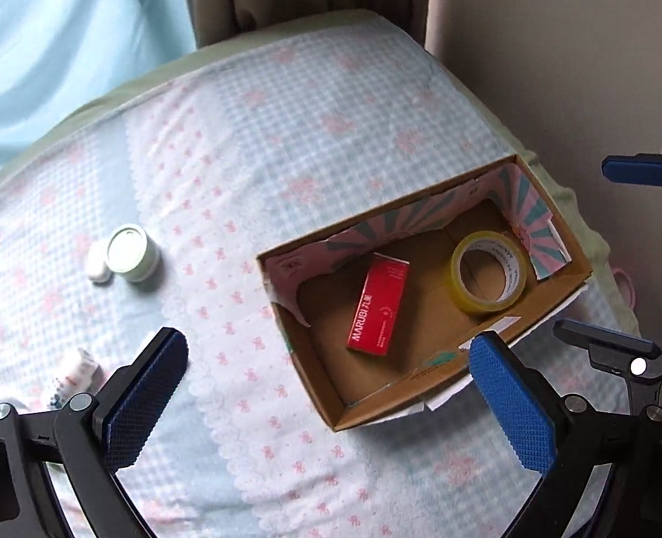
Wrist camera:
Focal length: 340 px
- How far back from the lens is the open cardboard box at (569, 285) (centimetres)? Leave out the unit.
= 29.2
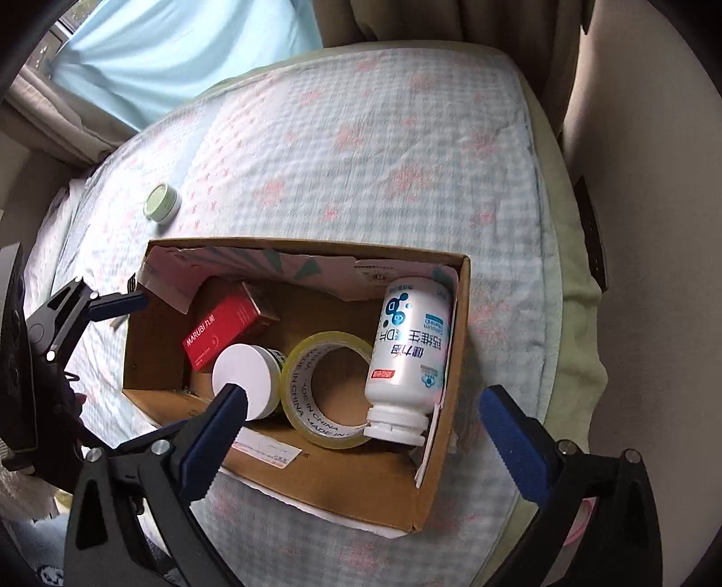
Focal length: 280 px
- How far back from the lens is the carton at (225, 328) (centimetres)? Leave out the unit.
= 24.5
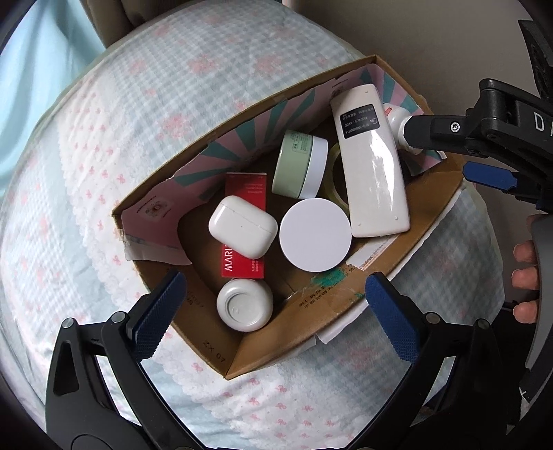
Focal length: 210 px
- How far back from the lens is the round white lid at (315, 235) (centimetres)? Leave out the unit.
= 18.8
